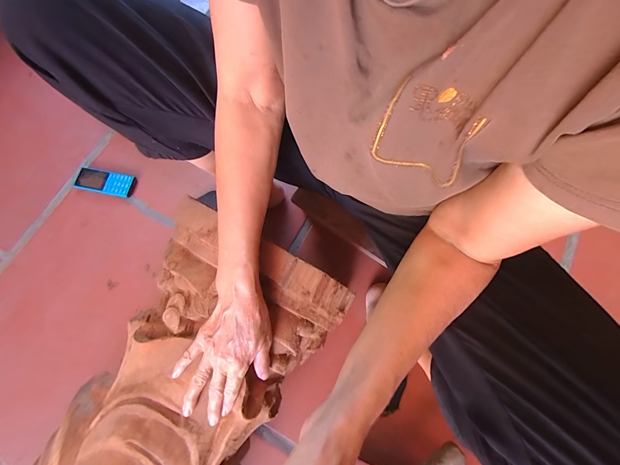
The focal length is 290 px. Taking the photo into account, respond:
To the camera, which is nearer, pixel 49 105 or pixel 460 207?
pixel 460 207

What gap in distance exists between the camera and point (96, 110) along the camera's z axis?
0.305 metres

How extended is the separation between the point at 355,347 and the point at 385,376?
46 millimetres

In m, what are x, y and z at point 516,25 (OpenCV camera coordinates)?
(0.097, -0.097, 0.135)

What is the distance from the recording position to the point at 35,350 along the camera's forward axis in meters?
0.542

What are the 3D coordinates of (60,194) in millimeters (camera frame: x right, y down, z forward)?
(-567, -87, 657)

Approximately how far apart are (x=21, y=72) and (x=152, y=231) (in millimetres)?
522

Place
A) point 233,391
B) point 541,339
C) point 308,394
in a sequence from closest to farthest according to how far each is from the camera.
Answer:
point 541,339, point 233,391, point 308,394

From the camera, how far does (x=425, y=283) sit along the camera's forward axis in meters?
0.271

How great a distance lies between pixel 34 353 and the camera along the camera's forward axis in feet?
1.773

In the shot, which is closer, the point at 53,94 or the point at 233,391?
the point at 233,391

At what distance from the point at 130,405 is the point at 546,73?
509 mm

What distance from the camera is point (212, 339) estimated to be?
1.110ft

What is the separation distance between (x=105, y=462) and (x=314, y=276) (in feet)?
1.127

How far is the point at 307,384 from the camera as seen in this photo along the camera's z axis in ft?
1.756

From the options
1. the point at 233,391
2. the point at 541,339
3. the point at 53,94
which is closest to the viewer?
the point at 541,339

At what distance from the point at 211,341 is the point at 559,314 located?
35.3cm

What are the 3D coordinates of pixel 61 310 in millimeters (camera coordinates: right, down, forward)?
(-482, 152, 561)

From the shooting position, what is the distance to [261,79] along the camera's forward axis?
0.279 m

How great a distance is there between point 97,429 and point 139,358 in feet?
0.329

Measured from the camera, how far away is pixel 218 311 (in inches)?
13.50

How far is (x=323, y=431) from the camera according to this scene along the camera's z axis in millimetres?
211
